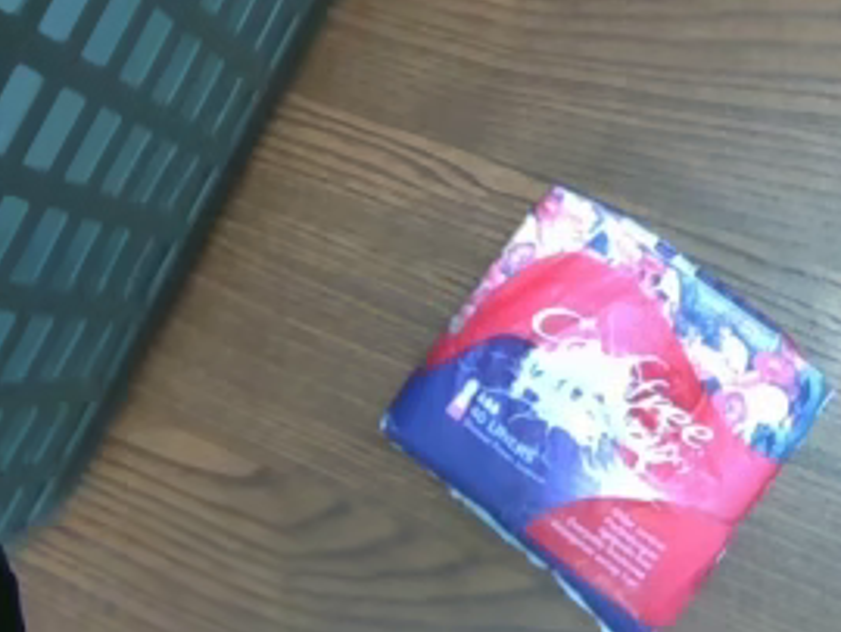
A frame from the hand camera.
Query: The snack bag width? Roughly is fine.
Result: From the image, the width of the snack bag is estimated at 130 millimetres.
